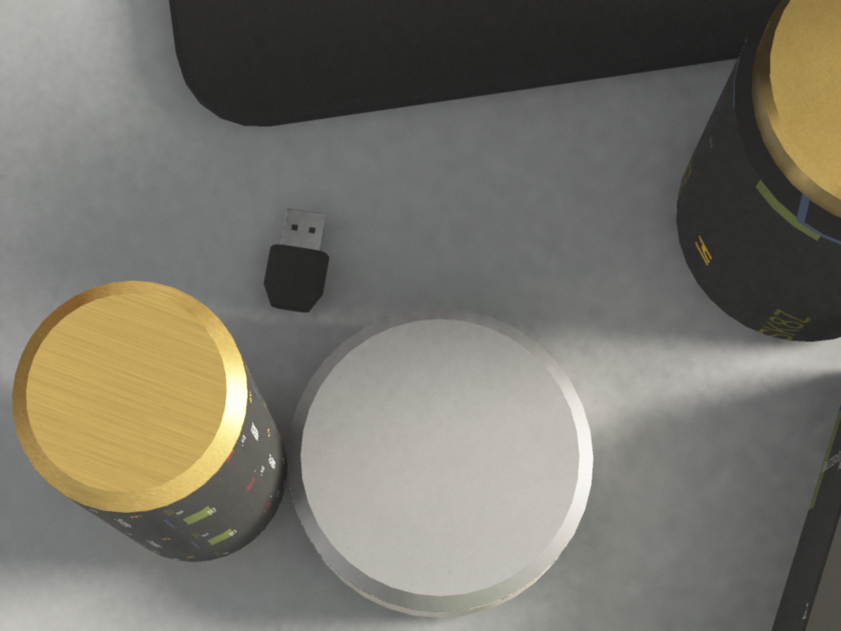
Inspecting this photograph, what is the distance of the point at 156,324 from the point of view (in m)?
0.415

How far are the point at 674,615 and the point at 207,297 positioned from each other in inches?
6.57

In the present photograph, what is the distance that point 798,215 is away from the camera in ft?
1.452

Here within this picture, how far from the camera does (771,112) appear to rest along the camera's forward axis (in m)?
0.429

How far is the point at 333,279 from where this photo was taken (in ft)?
1.820

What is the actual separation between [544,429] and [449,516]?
3.6cm

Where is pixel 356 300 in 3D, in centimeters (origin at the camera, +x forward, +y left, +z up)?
(55.3, 1.9, 0.5)

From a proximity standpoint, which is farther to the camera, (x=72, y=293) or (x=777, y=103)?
(x=72, y=293)

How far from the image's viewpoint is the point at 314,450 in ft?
1.667

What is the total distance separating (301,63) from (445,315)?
0.319 feet

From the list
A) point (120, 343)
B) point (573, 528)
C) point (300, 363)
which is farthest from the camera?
point (300, 363)

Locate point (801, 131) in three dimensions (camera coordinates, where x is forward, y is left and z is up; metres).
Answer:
(0.427, -0.088, 0.043)

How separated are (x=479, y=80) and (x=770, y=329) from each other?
0.377 ft

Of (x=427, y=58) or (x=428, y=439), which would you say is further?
(x=427, y=58)

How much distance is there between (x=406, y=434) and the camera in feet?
1.671

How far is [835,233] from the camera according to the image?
1.448 feet

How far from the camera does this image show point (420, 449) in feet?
1.668

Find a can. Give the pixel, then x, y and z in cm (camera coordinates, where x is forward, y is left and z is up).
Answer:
(150, 421), at (41.0, 6.0, -2.3)
